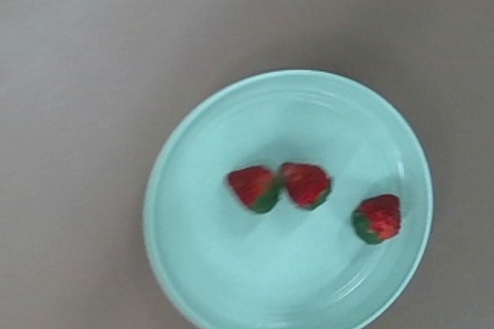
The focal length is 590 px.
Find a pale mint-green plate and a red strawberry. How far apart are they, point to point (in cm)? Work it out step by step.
Pale mint-green plate: at (282, 281), depth ~ 43.4 cm
Red strawberry: at (307, 182), depth ~ 40.0 cm
Gap in the image plane ~ 7.4 cm
Depth gap = 43.4 - 40.0 = 3.4 cm
Distance = sqrt(gap in the image plane**2 + depth gap**2) = sqrt(7.4**2 + 3.4**2) = 8.1 cm
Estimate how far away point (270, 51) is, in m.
0.408
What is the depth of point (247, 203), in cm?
39.9
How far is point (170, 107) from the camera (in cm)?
40.9
